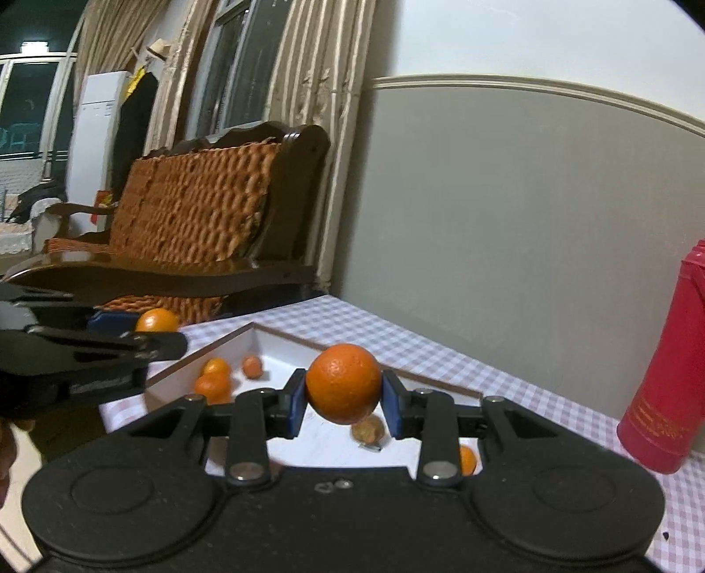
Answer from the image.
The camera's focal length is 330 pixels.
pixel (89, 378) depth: 3.8 inches
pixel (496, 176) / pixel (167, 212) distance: 41.1 inches
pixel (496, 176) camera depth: 21.6 inches
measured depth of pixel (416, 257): 27.0 inches
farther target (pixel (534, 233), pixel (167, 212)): pixel (167, 212)
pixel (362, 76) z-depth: 26.0 inches
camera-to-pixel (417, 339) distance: 24.4 inches
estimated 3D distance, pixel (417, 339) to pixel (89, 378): 22.7 inches
